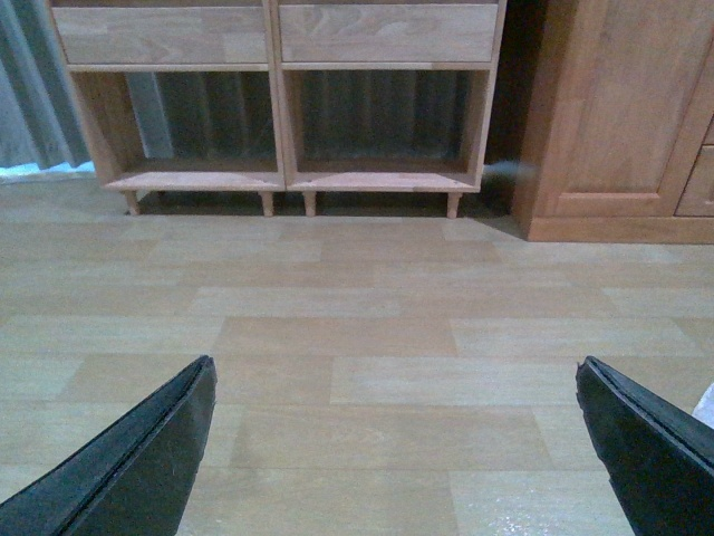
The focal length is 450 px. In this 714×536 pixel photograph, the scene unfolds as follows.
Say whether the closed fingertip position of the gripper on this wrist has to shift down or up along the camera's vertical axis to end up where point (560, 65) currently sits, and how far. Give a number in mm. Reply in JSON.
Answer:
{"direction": "up", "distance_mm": 519}

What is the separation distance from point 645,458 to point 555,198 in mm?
1263

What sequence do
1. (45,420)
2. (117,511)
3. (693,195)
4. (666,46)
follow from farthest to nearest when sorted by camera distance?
(693,195)
(666,46)
(45,420)
(117,511)

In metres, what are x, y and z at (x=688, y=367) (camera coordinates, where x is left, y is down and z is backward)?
(-0.631, 0.180, -0.837)

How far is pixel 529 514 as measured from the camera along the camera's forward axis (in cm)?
59.7

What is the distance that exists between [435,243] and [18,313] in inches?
40.92

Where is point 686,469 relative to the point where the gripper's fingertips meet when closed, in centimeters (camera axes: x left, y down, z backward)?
(-4.5, 0.9, 3.0)

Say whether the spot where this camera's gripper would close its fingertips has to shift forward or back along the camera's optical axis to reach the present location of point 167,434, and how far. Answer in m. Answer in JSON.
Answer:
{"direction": "back", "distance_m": 0.022}

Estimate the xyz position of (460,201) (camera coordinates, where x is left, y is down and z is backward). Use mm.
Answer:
(-359, -250, -1548)

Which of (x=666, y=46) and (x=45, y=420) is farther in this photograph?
(x=666, y=46)

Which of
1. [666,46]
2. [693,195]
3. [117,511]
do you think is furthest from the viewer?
[693,195]

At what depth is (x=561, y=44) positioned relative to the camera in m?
1.039

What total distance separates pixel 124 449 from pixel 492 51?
1308 mm

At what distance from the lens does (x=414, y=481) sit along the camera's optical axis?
0.639 meters

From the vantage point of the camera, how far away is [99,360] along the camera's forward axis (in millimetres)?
853

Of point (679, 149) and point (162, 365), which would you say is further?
point (679, 149)

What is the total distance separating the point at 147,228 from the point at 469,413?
1.114 metres

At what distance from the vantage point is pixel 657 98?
3.533 feet

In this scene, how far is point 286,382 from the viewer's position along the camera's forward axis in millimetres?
809

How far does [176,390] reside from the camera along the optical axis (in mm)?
85

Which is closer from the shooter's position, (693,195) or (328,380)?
(328,380)

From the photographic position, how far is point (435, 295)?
1.048 metres

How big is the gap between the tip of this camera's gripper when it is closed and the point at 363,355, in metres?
0.784

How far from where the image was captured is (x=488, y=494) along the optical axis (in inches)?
24.51

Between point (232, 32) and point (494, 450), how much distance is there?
113.6 cm

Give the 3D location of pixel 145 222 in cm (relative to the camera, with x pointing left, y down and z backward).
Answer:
(67.4, -16.1, -140.8)

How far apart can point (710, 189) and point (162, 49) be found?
151.5cm
